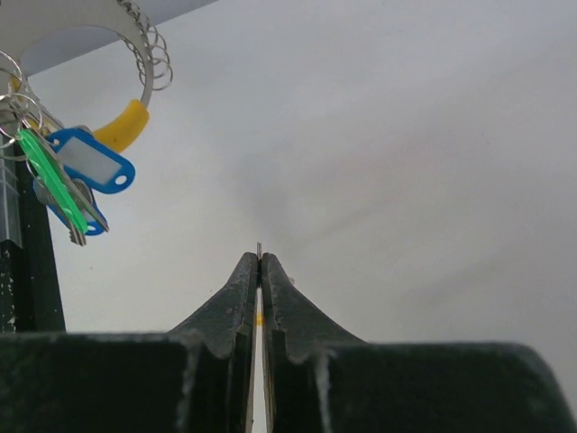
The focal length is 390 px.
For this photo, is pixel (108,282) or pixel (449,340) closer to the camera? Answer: pixel (449,340)
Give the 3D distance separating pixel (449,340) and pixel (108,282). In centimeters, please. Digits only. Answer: 27.5
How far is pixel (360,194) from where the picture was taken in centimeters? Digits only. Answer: 35.4
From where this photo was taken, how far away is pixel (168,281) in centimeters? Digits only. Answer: 32.3
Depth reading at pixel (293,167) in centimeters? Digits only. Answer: 38.1
